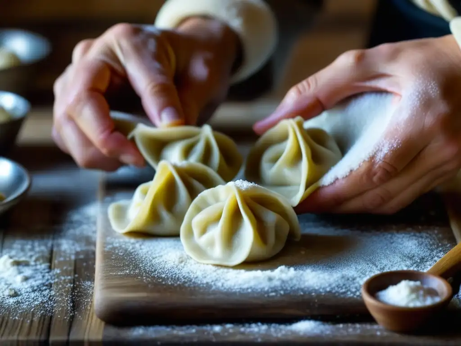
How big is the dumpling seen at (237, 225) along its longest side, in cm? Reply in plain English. The true length of the dumpling seen at (237, 225), not its pixel size, is 7.4 cm.
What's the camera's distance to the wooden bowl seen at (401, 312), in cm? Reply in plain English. From the viewpoint of this photo, the wooden bowl seen at (401, 312) is 52.6 cm away.
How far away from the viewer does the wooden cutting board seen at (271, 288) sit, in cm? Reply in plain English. The wooden cutting board seen at (271, 288) has a depth from the camera of 57.3 cm.
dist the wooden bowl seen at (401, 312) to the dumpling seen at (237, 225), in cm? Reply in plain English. Going straight from the wooden bowl seen at (401, 312) to the dumpling seen at (237, 225) covers 13.4 cm.
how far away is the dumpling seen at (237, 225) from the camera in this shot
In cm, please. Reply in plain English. The range from the camera to the dumpling seen at (237, 225) is 61.6 cm.
